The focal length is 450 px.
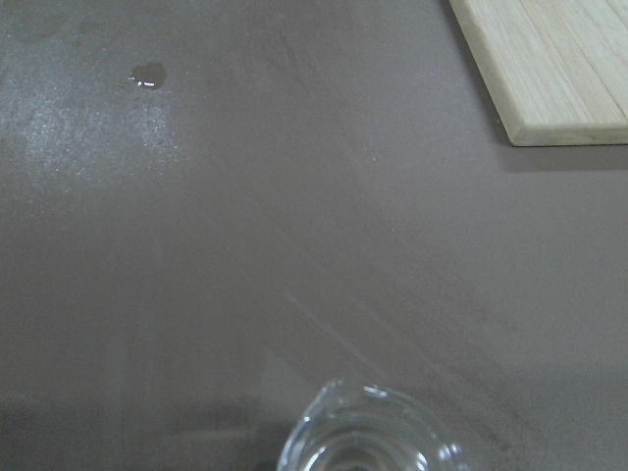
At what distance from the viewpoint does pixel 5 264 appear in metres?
0.214

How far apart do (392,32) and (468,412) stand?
26.5 cm

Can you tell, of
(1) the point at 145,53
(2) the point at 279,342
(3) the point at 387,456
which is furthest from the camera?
(1) the point at 145,53

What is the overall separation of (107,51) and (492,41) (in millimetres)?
259

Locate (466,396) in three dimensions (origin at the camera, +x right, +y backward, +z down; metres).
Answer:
(0.063, -0.188, 0.068)

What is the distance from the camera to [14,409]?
0.178 meters

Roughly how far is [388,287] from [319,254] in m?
0.037

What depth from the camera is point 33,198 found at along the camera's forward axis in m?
0.236

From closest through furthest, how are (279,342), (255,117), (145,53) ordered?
(279,342)
(255,117)
(145,53)

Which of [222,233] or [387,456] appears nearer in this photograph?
[387,456]

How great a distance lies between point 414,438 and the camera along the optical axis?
175mm

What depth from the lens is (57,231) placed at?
0.739ft

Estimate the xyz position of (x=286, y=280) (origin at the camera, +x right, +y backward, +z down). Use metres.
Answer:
(-0.014, -0.215, 0.022)

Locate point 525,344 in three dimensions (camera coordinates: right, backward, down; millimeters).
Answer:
(93, -202, 49)

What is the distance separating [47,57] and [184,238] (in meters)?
0.182

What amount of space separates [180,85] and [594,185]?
0.839ft

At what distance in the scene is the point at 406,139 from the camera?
0.888 ft

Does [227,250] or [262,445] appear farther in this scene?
[227,250]

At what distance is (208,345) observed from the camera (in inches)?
7.71

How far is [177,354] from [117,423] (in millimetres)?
33

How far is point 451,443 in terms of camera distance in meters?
0.178

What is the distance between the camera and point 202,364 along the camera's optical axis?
0.628 feet
